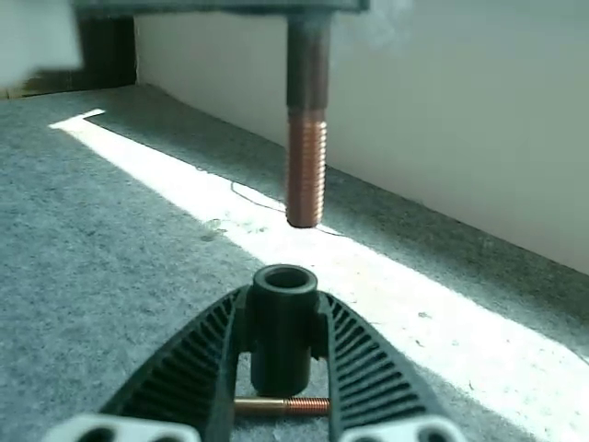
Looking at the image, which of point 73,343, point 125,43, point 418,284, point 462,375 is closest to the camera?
point 73,343

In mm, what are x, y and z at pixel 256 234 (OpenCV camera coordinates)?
(-45, 12, 381)

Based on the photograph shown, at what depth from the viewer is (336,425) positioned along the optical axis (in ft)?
0.249

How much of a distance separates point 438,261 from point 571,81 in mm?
193

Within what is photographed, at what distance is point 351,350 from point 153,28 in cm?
69.9

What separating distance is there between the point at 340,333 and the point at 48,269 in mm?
280

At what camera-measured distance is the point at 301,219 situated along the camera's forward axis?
106 millimetres

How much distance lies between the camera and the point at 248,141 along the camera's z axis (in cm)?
56.8

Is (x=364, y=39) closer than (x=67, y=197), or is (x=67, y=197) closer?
(x=67, y=197)

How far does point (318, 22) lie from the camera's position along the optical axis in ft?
0.273

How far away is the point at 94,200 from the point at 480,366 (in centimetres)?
35.5

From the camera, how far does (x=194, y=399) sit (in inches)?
3.19

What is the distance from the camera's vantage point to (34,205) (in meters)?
0.369

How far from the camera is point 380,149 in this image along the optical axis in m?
0.492

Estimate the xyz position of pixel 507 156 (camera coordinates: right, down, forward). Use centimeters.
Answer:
(20.0, -6.5, 41.2)

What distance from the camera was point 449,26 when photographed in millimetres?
402

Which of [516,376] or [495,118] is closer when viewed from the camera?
[516,376]
